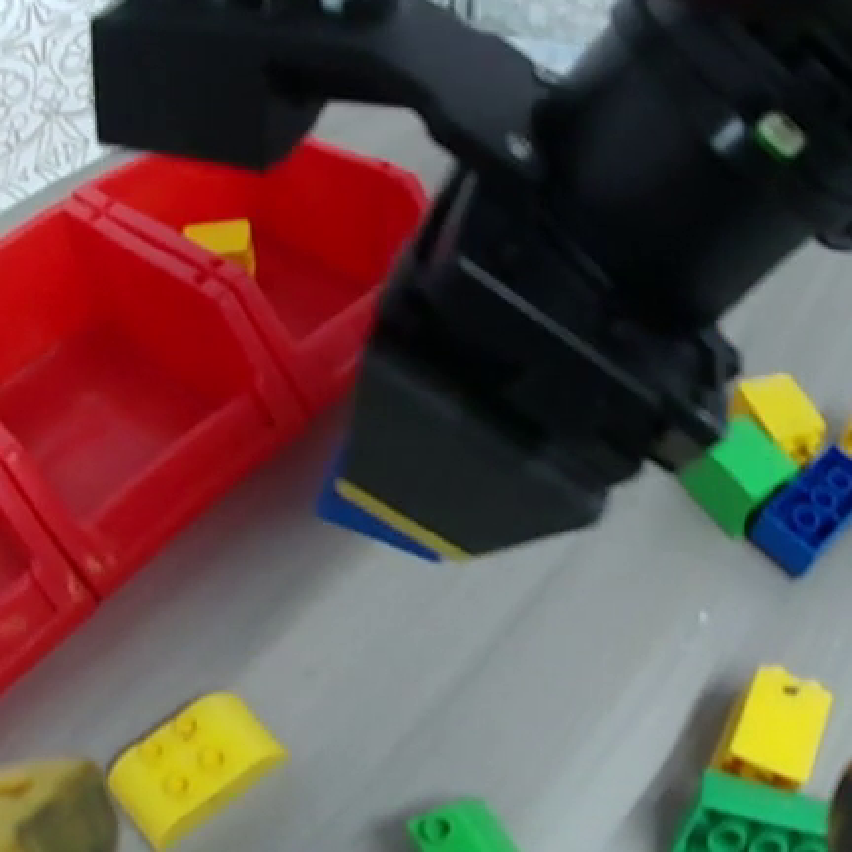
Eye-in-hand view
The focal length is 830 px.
1. Does a rightward nudge carry the small blue brick @ (821, 501) away from the centre or toward the centre of the image? Return JSON.
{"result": "away from the centre"}
2. Where would the green brick @ (744, 468) land, bottom or top, once the image is given a quarter-turn counterclockwise? Return JSON.
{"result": "top"}
